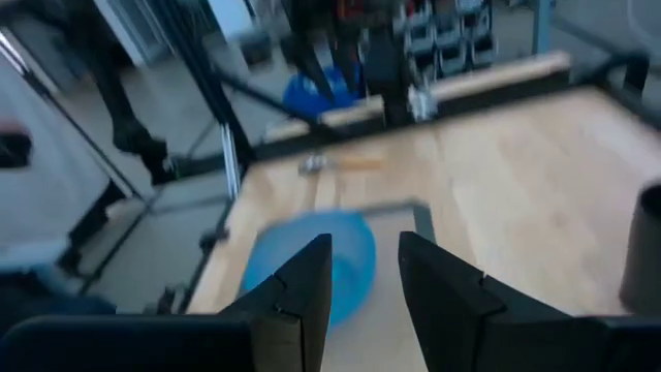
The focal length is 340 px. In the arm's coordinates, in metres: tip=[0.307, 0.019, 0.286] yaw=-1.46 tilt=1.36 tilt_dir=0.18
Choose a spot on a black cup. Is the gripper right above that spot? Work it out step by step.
Black cup: at (641, 280)
Going straight down, the gripper lands: below the picture
Error right in the picture ≈ 0.200 m
Error up in the picture ≈ 0.118 m
Picture right, in the arm's axes = (cos(yaw), sin(yaw)) = (cos(-1.46), sin(-1.46)) = (0.111, -0.994)
Picture up, in the arm's axes = (-sin(yaw), cos(yaw)) = (0.994, 0.111)
Move = error right × picture right + error up × picture up = 0.200 × (0.111, -0.994) + 0.118 × (0.994, 0.111) = (0.139, -0.186) m
Goal = tip + move = (0.307, 0.019) + (0.139, -0.186) = (0.446, -0.167) m
Distance to move = √(0.139² + (-0.186)²) = 0.232 m
Lined up (within 0.02 m)? 0.232 ≥ 0.02, so no
